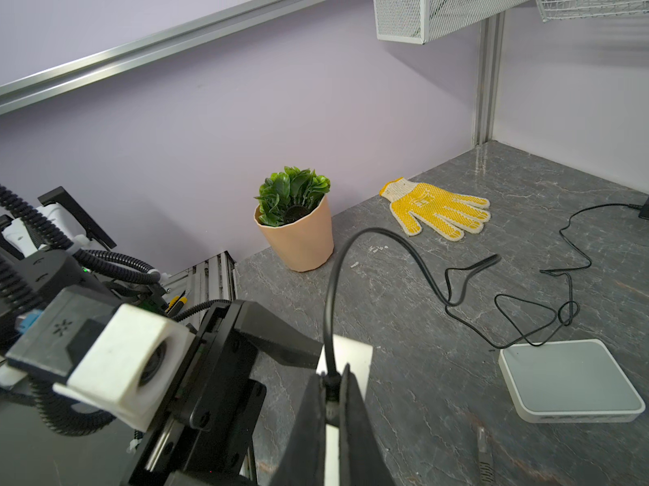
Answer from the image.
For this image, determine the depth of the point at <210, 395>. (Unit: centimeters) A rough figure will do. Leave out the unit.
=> 17
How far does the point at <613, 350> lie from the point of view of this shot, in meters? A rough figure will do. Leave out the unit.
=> 0.31
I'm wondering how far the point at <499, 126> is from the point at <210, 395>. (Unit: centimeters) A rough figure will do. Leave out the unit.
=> 81
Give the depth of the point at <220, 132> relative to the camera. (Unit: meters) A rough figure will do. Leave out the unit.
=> 0.52
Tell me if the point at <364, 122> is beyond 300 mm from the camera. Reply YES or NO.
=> YES.
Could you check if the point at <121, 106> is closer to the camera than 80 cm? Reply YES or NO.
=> YES.
